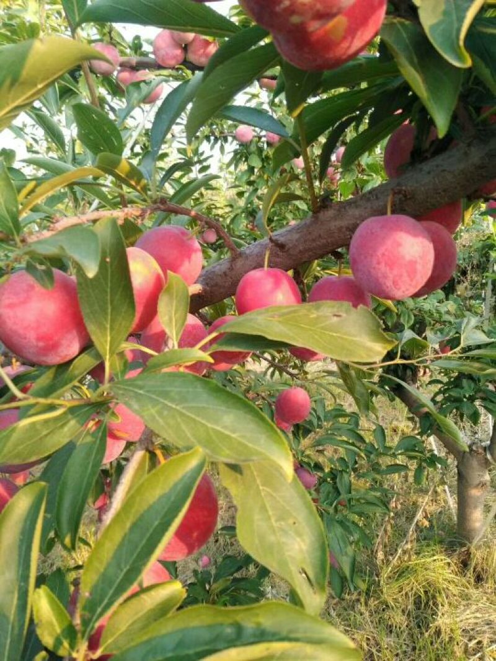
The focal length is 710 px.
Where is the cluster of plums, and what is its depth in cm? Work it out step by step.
Location: (162, 53)
Edge pixels: (93, 70), (217, 44)
Size in pixels = √((217 − 93)² + (70 − 44)²) = 127 px
Physical size ≈ 18.5 cm
Distance = focal length × physical size / size in pixels = 710 × 18.5 / 127 = 103.4 cm
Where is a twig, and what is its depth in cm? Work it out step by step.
Location: (127, 479)
Edge pixels: (100, 534), (149, 431)
Size in pixels = √((149 − 100)² + (534 − 431)²) = 114 px
Physical size ≈ 5.5 cm
Distance = focal length × physical size / size in pixels = 710 × 5.5 / 114 = 34.3 cm
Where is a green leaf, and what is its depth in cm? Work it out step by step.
Location: (137, 535)
Edge pixels: (82, 632), (197, 448)
Size in pixels = √((197 − 82)² + (632 − 448)²) = 217 px
Physical size ≈ 9.2 cm
Distance = focal length × physical size / size in pixels = 710 × 9.2 / 217 = 30.1 cm
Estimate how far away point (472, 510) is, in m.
1.20
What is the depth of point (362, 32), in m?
0.29
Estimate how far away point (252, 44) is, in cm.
37.1
